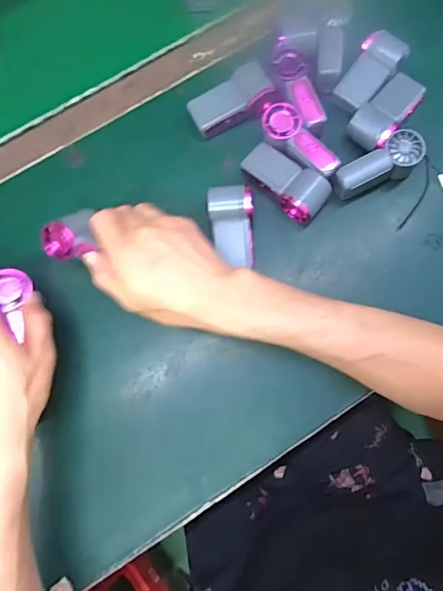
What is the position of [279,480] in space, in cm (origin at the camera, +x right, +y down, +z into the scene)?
(7.0, 21.3, 53.9)

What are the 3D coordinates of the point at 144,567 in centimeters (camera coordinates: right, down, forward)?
(-15.7, 57.3, 102.9)

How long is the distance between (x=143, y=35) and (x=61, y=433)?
0.505 metres

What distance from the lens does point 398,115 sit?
17.83 inches

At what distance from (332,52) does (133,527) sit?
1.693ft

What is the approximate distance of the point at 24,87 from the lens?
62.8 cm

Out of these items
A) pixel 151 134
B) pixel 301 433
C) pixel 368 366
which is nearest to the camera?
pixel 368 366

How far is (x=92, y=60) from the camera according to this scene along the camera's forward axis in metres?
0.620

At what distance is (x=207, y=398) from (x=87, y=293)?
0.542 ft

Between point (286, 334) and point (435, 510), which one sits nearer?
point (286, 334)

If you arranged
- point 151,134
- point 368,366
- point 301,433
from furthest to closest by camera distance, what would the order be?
point 151,134, point 301,433, point 368,366

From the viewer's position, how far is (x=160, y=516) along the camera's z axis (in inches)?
17.79

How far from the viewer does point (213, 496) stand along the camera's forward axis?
0.447m

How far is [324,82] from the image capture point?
477mm

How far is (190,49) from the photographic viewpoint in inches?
20.85

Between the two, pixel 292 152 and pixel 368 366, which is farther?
pixel 292 152

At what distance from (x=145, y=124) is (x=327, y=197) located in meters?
0.221

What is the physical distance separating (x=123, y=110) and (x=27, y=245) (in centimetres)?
18.1

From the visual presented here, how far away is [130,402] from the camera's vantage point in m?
0.479

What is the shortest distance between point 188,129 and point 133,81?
0.307 ft

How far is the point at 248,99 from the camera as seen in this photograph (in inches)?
18.64

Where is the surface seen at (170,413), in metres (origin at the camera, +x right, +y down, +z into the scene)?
(-0.048, 0.116, 0.472)

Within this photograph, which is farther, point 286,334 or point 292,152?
point 292,152
